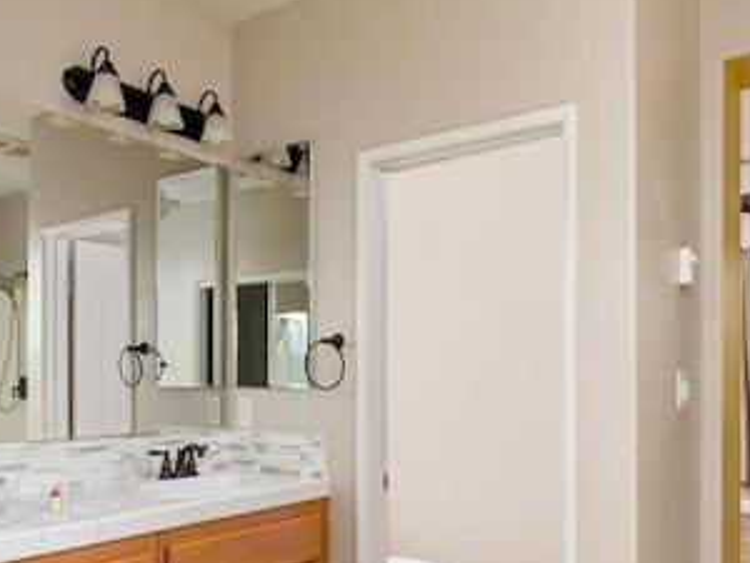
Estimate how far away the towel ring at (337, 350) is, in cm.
271.1
